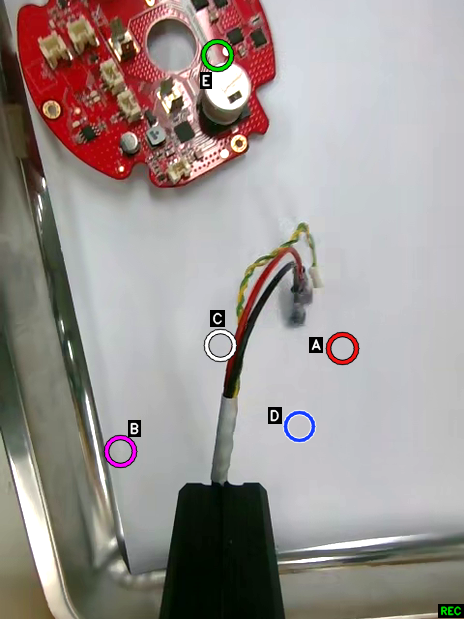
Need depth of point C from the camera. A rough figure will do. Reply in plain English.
In camera coordinates, point C has a depth of 17 cm.

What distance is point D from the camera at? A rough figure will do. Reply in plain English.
Point D is at a depth of 18 cm.

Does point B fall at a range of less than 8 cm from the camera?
nope

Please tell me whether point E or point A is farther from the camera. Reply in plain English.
Between point E and point A, the one lying at greater depth is point A.

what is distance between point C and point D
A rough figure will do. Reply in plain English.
Point C and point D sit about 5 cm from each other.

